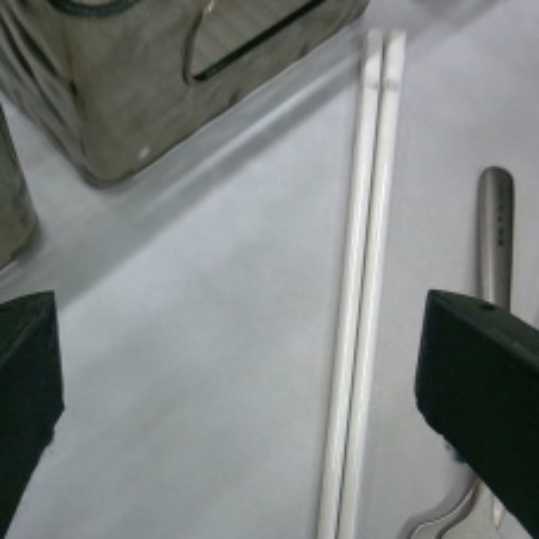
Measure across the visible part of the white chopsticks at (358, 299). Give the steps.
Physical size ~ 1.4 cm
Opposite edges: (341, 298), (379, 302)
Apparent size = sqrt((379 - 341)**2 + (302 - 298)**2) = 38 px
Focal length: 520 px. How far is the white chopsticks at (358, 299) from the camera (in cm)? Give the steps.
Distance = focal length * physical size / apparent size = 520 * 1.4 / 38 = 19.2 cm
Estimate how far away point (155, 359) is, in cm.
16.4
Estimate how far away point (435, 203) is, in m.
0.196
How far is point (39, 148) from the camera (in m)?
0.186
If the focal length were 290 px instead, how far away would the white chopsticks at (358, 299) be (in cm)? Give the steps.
Distance = focal length * physical size / apparent size = 290 * 1.4 / 38 = 10.7 cm
